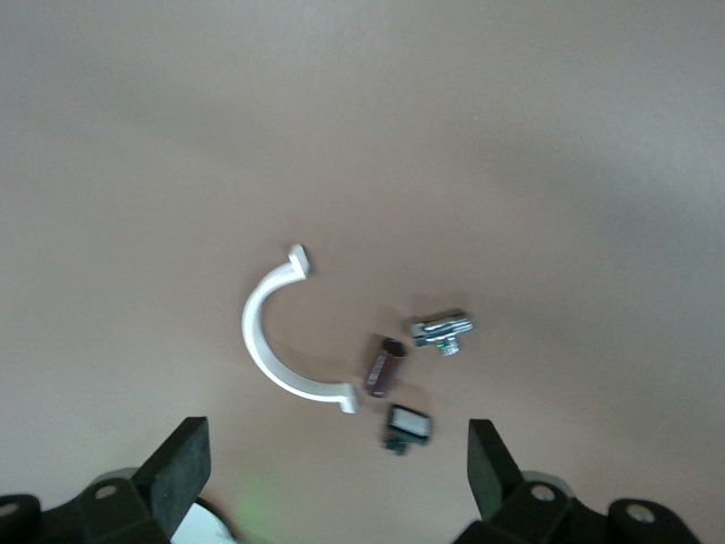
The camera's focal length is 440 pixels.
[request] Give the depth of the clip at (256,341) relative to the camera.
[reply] 48.0 centimetres from the camera.
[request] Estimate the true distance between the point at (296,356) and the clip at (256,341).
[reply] Roughly 4.9 centimetres in a straight line.
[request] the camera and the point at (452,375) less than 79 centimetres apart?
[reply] Yes
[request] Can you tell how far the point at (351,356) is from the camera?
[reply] It's roughly 48.9 centimetres from the lens.
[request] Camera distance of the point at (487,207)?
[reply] Somewhere near 39.9 centimetres.
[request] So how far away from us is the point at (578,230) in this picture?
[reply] Somewhere near 39.7 centimetres.
